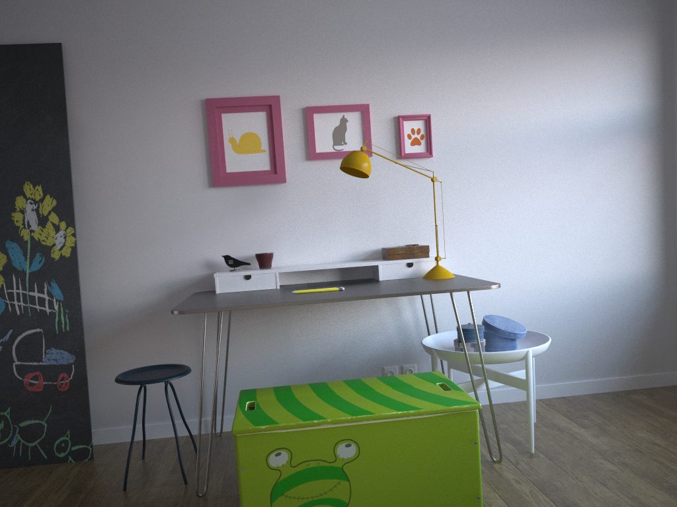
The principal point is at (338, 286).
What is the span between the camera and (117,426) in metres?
3.04

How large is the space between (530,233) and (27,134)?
103 inches

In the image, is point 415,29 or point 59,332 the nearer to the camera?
point 59,332

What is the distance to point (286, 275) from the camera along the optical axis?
3.06 m

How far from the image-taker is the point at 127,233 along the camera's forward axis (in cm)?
297

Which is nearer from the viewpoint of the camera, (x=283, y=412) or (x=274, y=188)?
(x=283, y=412)

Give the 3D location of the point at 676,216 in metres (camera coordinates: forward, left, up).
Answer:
(3.28, -1.89, 0.39)

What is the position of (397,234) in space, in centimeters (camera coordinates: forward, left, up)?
(312, -31, 27)

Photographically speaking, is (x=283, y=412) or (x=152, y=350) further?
(x=152, y=350)

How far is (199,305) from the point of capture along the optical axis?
2377 mm

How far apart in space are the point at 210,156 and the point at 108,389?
1.31 meters

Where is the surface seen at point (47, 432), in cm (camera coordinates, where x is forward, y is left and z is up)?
(280, 139, -70)

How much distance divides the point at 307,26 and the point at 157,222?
126 centimetres

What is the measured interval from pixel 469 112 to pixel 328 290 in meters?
1.31

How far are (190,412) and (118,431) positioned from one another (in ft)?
1.22

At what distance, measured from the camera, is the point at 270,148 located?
2999 mm

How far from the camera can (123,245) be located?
9.74 feet

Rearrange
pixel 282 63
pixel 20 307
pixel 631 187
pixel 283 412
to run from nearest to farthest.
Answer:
pixel 283 412
pixel 20 307
pixel 282 63
pixel 631 187

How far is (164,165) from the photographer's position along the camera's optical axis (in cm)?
296

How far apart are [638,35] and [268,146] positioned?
210 centimetres

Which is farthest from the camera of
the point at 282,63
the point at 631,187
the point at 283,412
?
the point at 631,187

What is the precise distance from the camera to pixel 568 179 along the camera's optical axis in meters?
3.20

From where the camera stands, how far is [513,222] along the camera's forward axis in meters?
3.19
